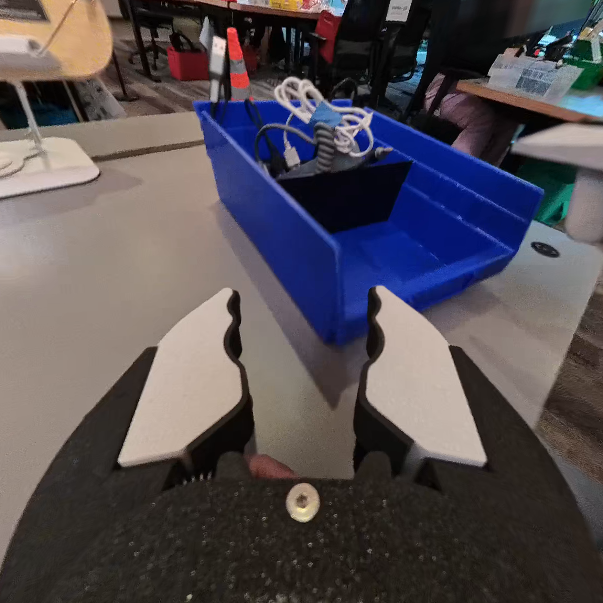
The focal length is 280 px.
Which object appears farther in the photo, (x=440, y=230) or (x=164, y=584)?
(x=440, y=230)

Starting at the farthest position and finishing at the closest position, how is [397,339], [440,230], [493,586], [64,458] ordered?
[440,230] > [397,339] > [64,458] > [493,586]

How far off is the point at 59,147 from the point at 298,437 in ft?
1.751

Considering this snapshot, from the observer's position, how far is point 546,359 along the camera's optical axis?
235mm

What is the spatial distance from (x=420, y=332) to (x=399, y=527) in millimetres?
62

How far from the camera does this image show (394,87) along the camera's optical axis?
179.62 inches

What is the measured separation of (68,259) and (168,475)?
0.297 m

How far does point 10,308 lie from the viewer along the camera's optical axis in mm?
225

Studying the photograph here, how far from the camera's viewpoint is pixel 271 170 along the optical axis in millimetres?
321

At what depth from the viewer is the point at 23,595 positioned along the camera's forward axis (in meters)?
0.042

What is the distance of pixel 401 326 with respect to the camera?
0.097 m

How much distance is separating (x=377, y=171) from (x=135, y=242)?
265 millimetres

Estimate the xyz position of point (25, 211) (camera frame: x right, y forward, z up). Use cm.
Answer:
(-30.2, 31.4, 9.8)

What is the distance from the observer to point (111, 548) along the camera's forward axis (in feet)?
0.142

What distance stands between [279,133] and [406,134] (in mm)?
149

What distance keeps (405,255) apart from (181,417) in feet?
0.995

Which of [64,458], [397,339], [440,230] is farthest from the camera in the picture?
[440,230]

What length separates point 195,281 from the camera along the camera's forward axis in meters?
0.264

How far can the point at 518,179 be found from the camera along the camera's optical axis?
23.8 centimetres

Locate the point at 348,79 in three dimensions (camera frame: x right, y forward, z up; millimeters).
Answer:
(74, 435, 339)

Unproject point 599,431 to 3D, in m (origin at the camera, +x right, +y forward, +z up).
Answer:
(1.019, 0.908, -0.445)

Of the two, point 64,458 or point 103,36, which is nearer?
point 64,458
